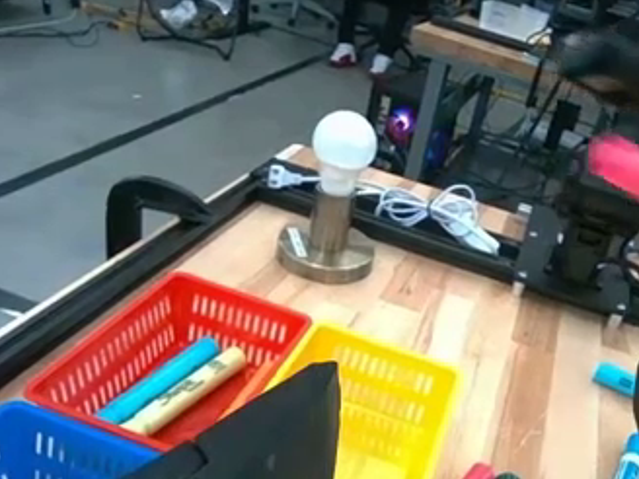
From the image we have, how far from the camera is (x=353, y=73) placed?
4509mm

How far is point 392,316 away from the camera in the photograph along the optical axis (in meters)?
0.588

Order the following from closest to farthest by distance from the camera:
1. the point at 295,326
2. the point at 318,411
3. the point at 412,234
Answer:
the point at 318,411
the point at 295,326
the point at 412,234

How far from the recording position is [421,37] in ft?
6.141

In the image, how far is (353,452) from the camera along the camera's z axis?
43.8cm

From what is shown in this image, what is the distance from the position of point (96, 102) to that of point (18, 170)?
32.93 inches

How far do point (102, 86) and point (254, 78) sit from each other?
92.7 centimetres

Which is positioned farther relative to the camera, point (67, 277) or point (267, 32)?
point (267, 32)

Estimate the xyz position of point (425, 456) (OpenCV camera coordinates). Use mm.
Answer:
(66, 137, 385)

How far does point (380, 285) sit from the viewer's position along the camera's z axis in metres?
0.630

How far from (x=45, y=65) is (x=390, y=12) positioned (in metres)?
1.926

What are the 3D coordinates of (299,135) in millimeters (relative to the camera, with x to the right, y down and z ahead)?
(-90, -536, 3392)

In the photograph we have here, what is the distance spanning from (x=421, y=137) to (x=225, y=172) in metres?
1.043

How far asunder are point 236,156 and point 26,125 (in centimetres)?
89.0

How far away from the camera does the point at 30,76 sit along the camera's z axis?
353.7cm

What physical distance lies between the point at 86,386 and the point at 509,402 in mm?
313

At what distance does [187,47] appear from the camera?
4.432 m

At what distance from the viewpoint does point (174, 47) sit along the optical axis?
4.388 m

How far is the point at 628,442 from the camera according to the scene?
0.467 m

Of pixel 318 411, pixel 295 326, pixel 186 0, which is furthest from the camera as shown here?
pixel 186 0

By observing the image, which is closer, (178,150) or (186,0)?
(178,150)

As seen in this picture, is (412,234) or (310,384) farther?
(412,234)

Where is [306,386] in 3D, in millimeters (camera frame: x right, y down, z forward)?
(-2, 22, 94)
